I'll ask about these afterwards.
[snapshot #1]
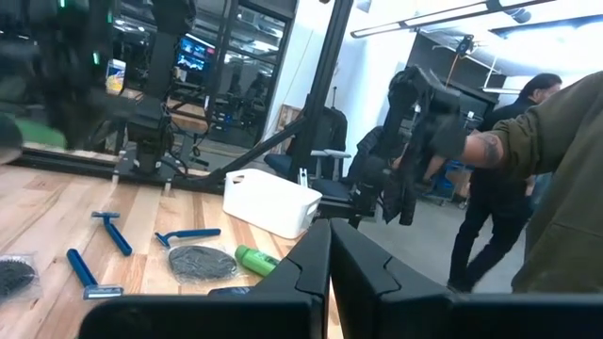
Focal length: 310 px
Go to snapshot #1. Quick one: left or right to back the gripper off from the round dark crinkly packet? right
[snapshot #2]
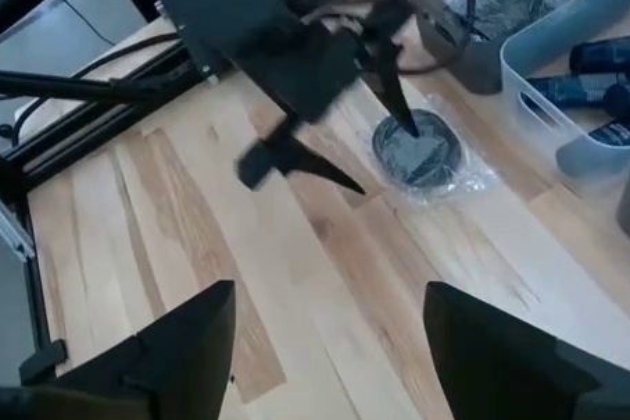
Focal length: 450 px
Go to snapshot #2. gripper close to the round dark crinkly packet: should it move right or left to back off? left
